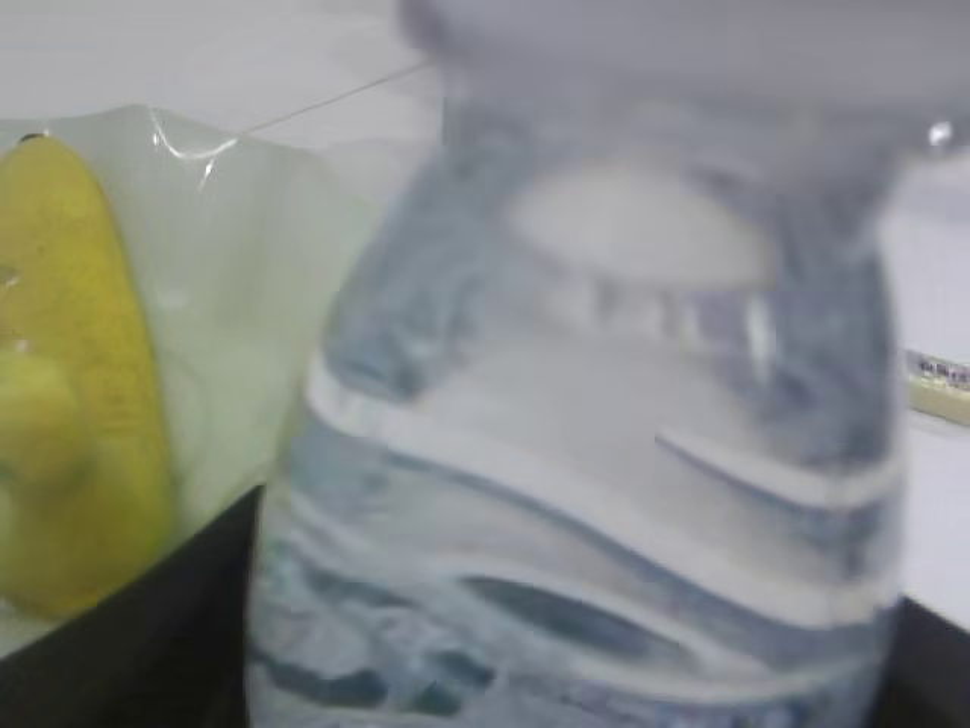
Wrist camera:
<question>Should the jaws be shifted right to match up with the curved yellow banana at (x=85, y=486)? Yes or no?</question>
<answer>no</answer>
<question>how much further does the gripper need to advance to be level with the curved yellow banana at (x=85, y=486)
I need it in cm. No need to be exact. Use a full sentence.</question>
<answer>In the pointing direction, the distance still to close between the jaws and the curved yellow banana at (x=85, y=486) is 2 centimeters.</answer>
